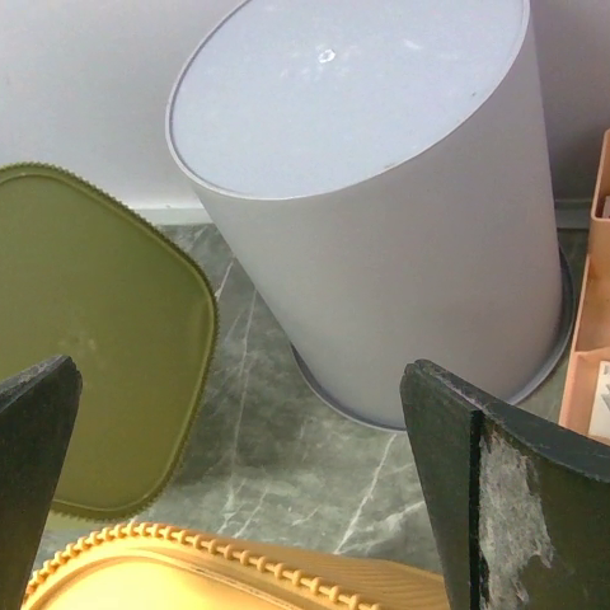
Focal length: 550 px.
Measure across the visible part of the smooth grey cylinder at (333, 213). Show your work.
True size ≈ 19.9 cm
Edge pixels: (217, 226), (550, 189)
Apparent size = √((550 − 217)² + (226 − 189)²) = 335 px
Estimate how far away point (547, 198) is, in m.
0.334
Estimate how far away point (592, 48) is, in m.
0.369
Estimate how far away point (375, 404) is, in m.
0.431
